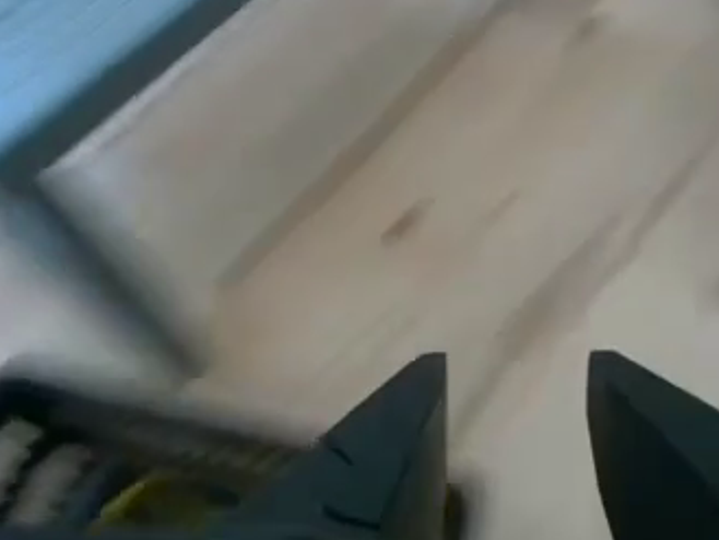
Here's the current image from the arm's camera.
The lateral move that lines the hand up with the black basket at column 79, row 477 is 13.1 cm left.
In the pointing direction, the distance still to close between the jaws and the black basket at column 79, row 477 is 9.1 cm.
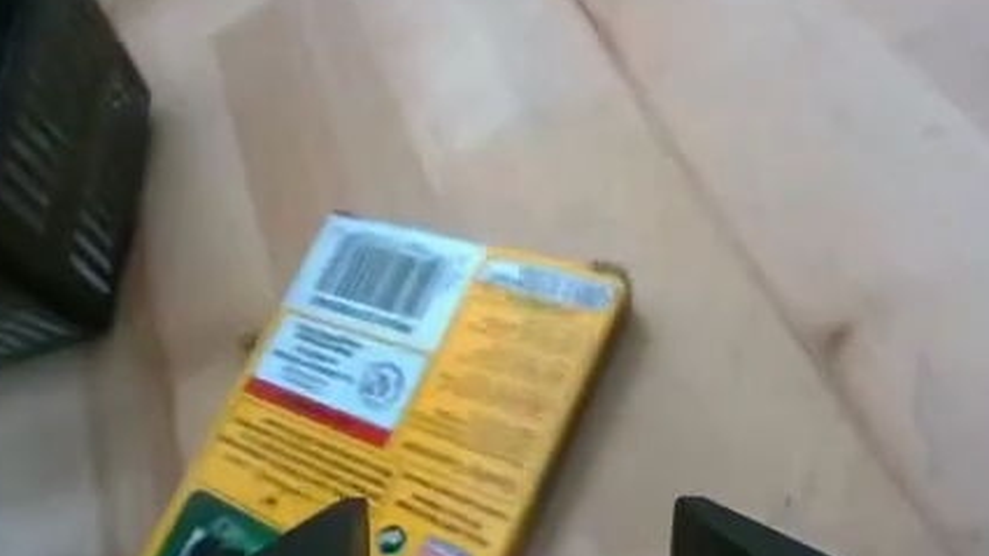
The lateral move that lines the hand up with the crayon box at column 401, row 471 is 2.0 cm left.
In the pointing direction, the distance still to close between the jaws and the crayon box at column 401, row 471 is 2.5 cm.
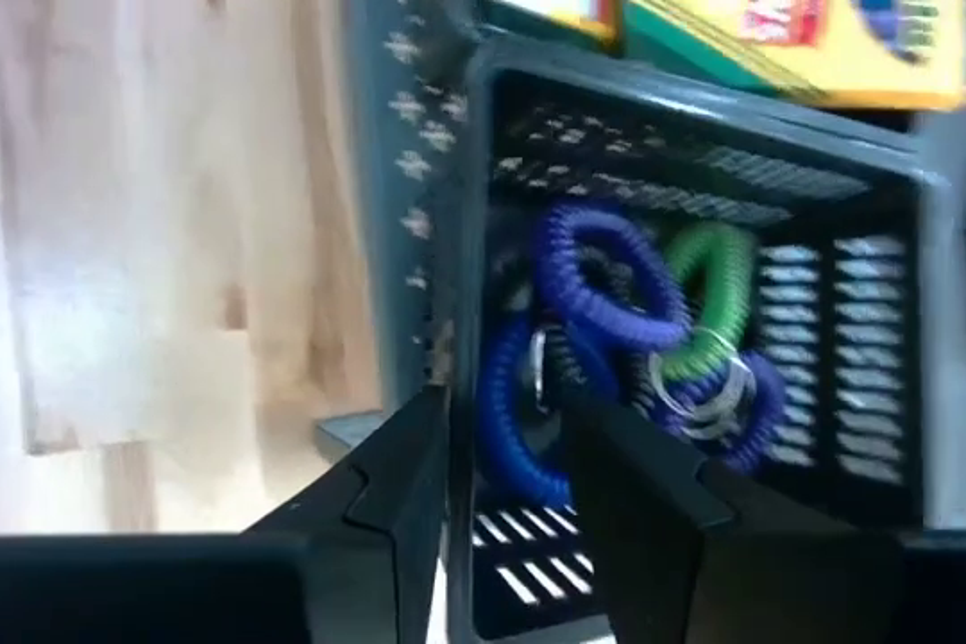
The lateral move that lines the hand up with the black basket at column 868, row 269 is 11.5 cm right.
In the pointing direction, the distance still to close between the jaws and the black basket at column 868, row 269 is 7.8 cm.
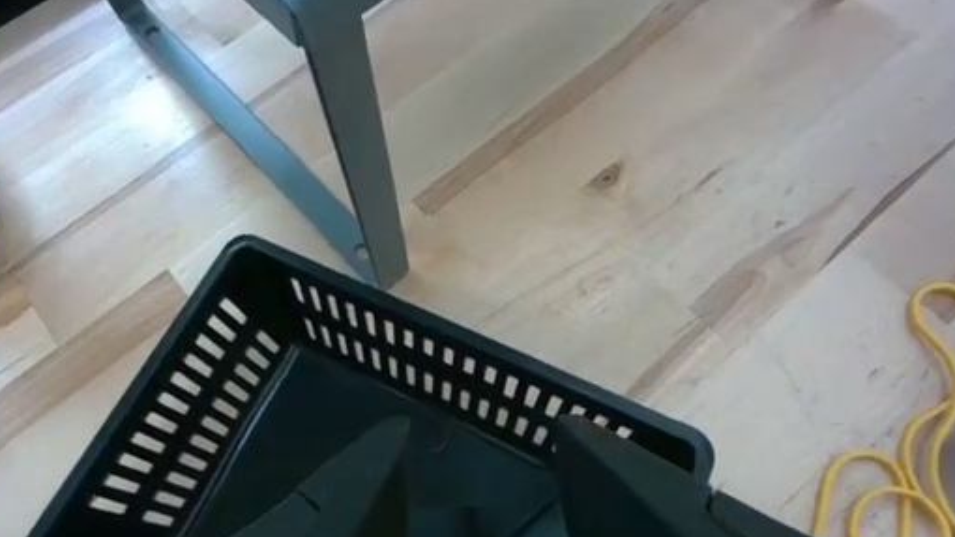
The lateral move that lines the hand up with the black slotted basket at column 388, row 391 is 2.6 cm left.
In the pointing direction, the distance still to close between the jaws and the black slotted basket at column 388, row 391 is 10.4 cm.
